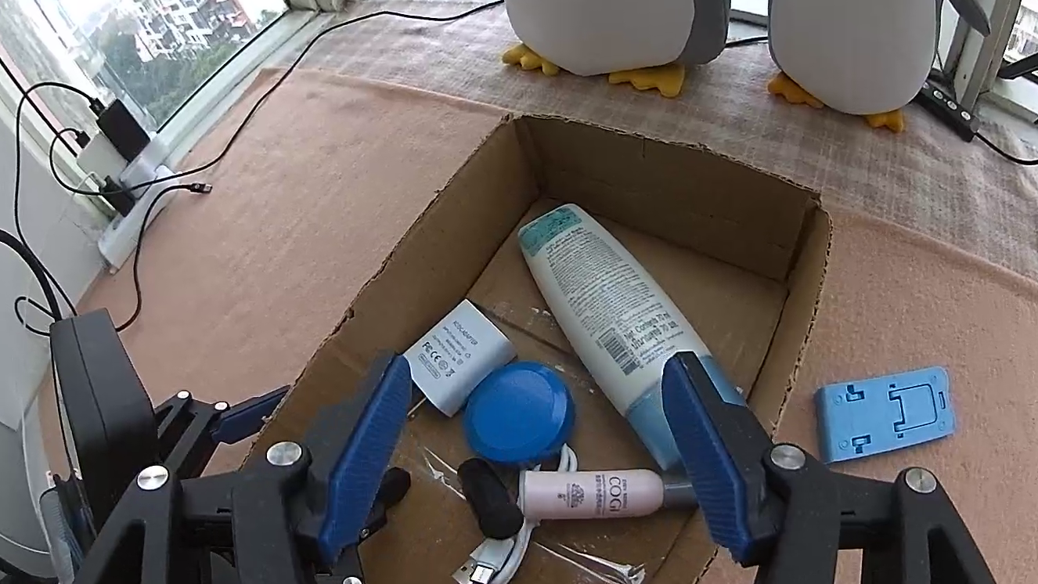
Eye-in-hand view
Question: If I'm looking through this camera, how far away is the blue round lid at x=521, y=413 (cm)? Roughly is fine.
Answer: 19 centimetres

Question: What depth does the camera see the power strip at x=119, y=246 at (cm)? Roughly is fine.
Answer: 37 centimetres

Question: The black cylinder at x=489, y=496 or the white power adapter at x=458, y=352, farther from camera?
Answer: The white power adapter

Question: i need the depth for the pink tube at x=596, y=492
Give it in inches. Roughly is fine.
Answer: 6 inches

